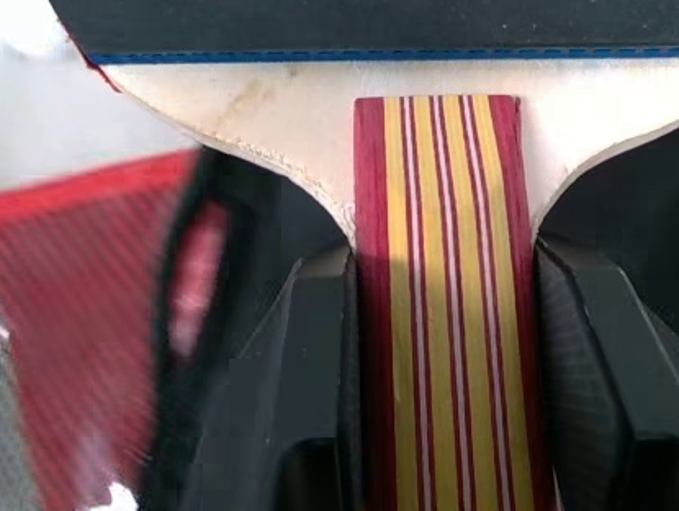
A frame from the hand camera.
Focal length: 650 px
Of pixel column 319, row 187 and pixel column 485, row 465, the camera is farther from pixel column 319, row 187.
Taking depth into account, pixel column 61, row 277 and pixel column 535, row 180 are 16.2 centimeters apart.
The estimated depth of pixel column 61, row 277 from the camera is 20.7 centimeters.
The segment joining pixel column 501, row 5 and pixel column 319, row 187 has a length of 4.2 centimeters.
Between pixel column 485, row 465 and pixel column 427, row 30, the distance is 6.5 centimeters.
The depth of pixel column 184, row 90 is 10.3 centimeters.
